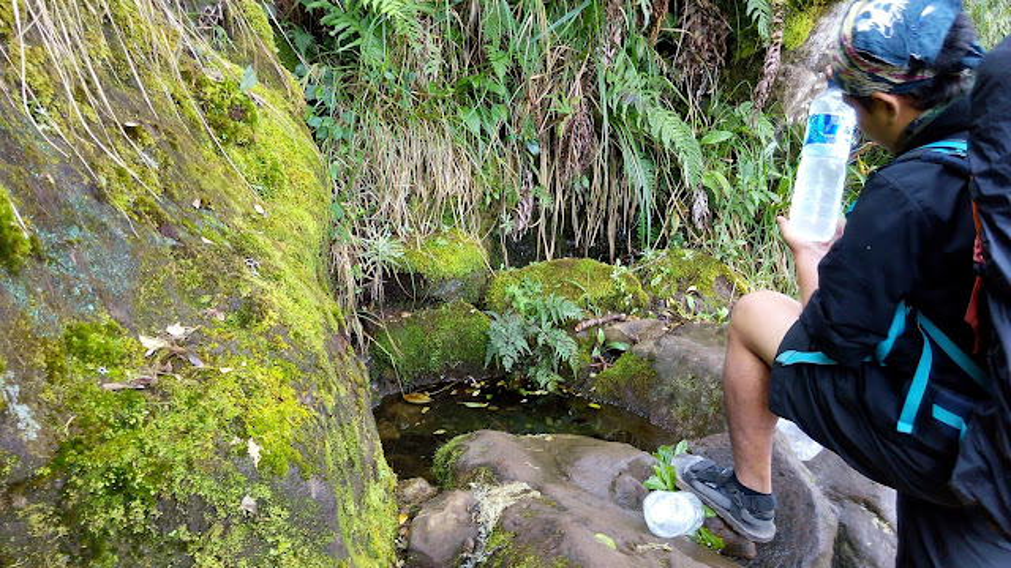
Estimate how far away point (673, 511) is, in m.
2.738
